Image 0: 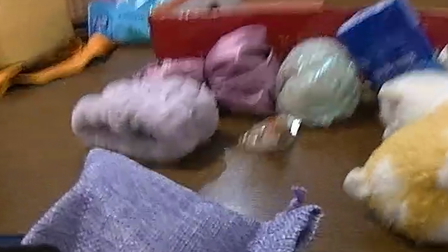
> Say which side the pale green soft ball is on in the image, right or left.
Right
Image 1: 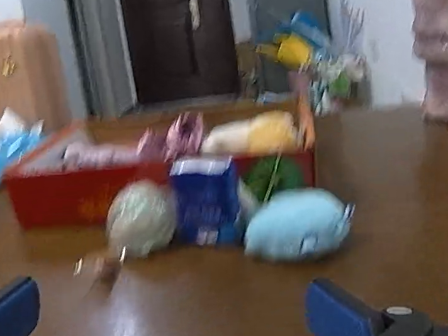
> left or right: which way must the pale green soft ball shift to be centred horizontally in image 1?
Right
